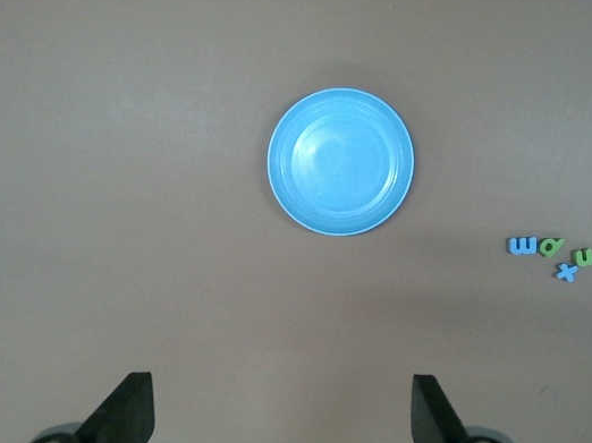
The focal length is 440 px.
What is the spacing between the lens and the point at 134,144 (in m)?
0.643

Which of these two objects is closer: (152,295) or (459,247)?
(459,247)

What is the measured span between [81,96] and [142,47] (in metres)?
0.114

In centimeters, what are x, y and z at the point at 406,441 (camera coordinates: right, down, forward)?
(17.3, 34.3, 66.7)

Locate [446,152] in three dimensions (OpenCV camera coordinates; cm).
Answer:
(21.2, -9.7, 61.4)

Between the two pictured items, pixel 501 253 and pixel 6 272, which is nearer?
pixel 501 253

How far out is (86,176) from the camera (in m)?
0.653

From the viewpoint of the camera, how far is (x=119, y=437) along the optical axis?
0.410 ft

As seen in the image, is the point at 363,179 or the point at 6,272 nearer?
the point at 363,179

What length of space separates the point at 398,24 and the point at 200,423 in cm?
66.2

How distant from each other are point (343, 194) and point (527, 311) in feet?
1.063

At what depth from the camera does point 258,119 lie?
2.058 feet

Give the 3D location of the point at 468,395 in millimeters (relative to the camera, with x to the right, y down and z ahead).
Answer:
(264, 267, 652)

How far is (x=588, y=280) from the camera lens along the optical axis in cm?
62.0

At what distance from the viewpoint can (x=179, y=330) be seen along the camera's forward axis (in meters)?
0.671

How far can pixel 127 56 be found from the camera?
0.630 meters

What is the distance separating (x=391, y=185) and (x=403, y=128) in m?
0.078

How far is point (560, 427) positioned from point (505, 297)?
0.749 ft

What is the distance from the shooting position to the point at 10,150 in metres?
0.656

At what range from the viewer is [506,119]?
603 mm

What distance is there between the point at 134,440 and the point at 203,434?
0.623 m
